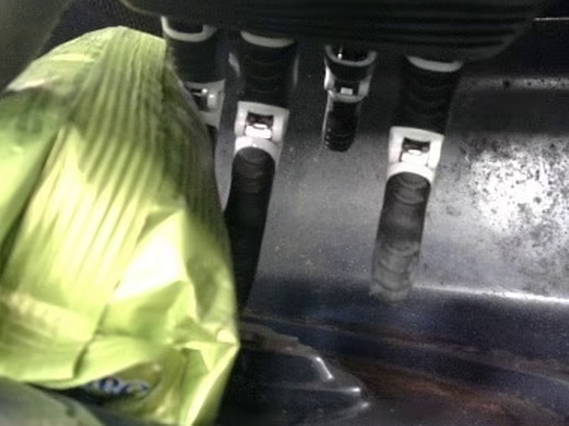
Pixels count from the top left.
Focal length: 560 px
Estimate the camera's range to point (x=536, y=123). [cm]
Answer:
about 29.5 cm
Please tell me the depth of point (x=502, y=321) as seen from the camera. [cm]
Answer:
about 28.3 cm
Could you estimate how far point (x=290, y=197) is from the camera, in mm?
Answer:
about 362 mm
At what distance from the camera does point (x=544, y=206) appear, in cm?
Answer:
about 28.6 cm
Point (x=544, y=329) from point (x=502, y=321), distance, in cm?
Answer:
about 2.3 cm
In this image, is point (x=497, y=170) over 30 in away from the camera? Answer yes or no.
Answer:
no
